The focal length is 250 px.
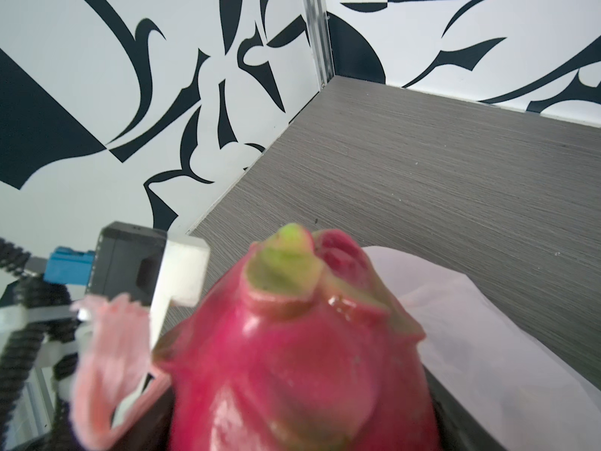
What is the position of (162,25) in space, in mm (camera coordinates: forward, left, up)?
(373, 200, 271)

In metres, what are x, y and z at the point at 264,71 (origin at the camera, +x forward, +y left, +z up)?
(0.526, 0.074, 0.297)

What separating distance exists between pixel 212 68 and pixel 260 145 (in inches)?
7.08

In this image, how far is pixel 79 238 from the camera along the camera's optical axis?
404 millimetres

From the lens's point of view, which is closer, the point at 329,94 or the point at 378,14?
the point at 378,14

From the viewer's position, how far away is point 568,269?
27.7 cm

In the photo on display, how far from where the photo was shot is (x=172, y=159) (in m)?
0.463

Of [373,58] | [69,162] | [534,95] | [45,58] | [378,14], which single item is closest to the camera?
[45,58]

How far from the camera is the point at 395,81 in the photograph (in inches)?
21.53

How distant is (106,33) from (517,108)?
0.639m

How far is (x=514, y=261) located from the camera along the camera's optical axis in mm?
296

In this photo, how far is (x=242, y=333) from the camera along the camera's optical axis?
0.065 meters

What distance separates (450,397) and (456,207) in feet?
1.112

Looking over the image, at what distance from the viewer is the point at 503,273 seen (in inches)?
11.51

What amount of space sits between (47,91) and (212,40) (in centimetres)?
24.1

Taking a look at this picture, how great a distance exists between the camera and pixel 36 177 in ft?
1.116

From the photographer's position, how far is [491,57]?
1.351 ft

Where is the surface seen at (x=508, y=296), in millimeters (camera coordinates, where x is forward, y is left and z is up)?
(280, -235, -75)

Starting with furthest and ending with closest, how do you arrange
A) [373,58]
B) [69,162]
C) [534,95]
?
[373,58] > [534,95] > [69,162]

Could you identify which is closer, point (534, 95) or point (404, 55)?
point (534, 95)

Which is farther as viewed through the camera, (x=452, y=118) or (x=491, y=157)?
(x=452, y=118)

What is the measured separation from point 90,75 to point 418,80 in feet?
1.814

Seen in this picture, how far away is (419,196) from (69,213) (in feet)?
1.712
